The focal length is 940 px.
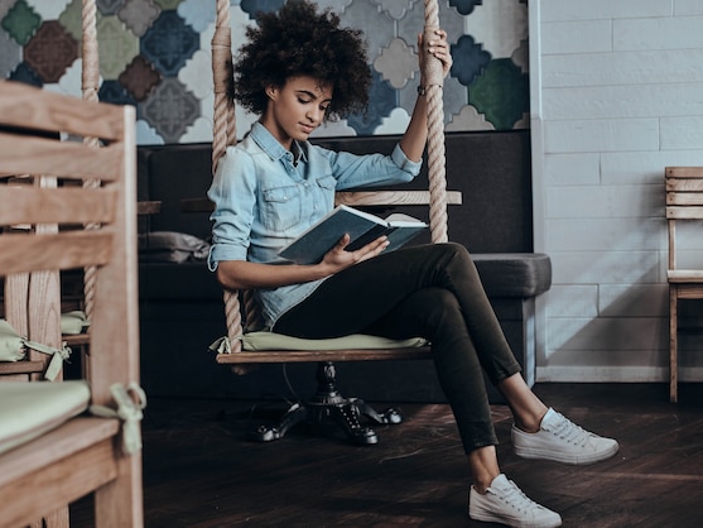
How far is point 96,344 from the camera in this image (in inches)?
49.4

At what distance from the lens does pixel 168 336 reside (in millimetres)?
3490

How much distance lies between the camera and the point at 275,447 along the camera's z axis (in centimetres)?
268

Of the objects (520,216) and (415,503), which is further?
(520,216)

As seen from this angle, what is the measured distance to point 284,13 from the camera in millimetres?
2414

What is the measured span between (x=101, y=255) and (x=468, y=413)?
97 centimetres

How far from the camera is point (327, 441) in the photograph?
8.99 ft

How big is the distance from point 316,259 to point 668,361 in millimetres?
2109

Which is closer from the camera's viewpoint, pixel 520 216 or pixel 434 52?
pixel 434 52

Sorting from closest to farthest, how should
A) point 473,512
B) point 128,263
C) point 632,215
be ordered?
point 128,263
point 473,512
point 632,215

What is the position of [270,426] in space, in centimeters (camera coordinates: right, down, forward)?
(-24, 49, 282)

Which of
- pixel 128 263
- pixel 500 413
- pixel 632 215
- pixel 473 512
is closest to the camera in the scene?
pixel 128 263

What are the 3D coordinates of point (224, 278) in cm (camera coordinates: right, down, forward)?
(-29, 3, 217)

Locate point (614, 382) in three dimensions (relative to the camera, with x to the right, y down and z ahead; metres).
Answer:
(1.05, 0.47, 3.74)

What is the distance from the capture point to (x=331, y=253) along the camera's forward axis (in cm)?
208

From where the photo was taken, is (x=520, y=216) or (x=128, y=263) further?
(x=520, y=216)

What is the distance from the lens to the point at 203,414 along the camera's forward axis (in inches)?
127

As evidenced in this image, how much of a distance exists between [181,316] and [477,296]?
1.69m

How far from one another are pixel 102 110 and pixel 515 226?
2718 mm

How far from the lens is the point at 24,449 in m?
1.07

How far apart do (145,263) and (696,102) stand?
221 cm

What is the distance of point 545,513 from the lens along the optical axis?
6.21ft

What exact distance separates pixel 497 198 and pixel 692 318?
885mm
